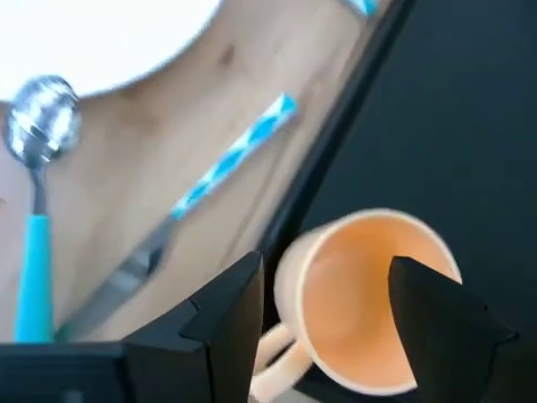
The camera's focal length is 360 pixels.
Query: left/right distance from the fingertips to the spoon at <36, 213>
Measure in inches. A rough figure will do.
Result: Looks like 7 inches to the left.
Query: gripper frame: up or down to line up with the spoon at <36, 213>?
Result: You'd move down.
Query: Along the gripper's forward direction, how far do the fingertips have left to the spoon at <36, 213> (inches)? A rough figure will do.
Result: 4 inches.
